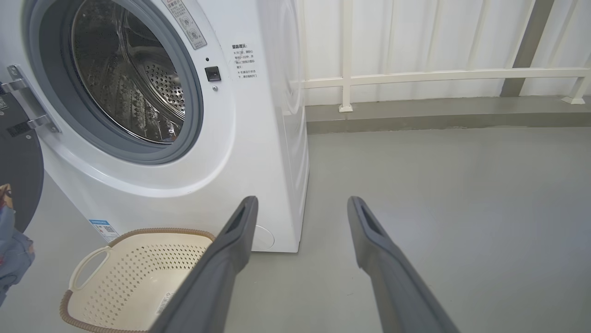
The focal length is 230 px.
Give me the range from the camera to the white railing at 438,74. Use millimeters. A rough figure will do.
987 millimetres

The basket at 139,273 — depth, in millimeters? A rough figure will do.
548 millimetres

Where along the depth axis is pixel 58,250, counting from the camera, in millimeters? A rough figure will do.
679 millimetres

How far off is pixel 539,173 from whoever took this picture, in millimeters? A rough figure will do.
708 millimetres

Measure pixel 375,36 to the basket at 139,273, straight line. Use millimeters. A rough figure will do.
1179 millimetres

